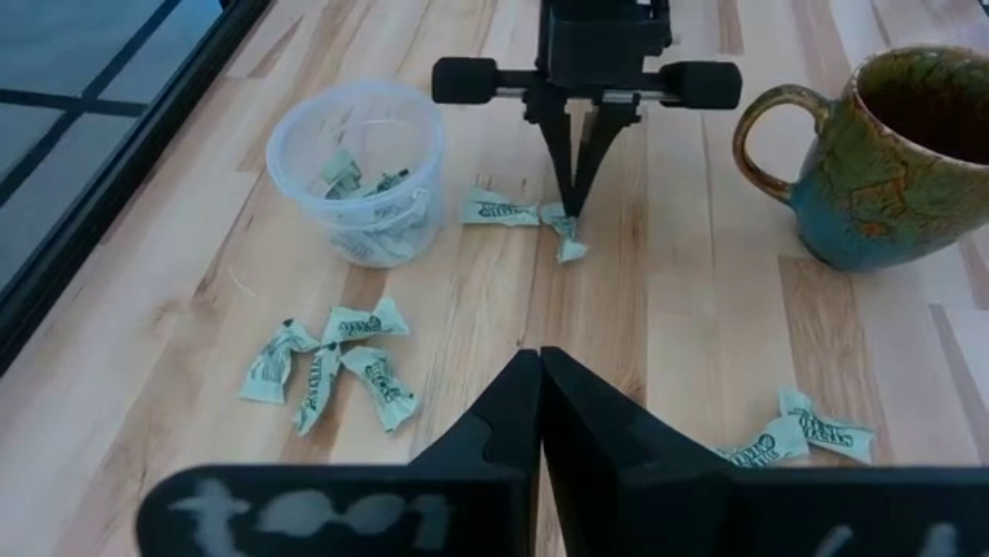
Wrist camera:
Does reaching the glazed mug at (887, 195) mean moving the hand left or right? Right.
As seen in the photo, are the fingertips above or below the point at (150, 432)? Above.
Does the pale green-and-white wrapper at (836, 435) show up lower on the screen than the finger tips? Yes.
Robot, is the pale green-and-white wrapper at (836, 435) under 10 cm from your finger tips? No.
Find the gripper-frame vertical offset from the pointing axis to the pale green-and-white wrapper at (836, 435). Down: 11.3 cm.
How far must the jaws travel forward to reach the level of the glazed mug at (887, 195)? Approx. 16.6 cm.
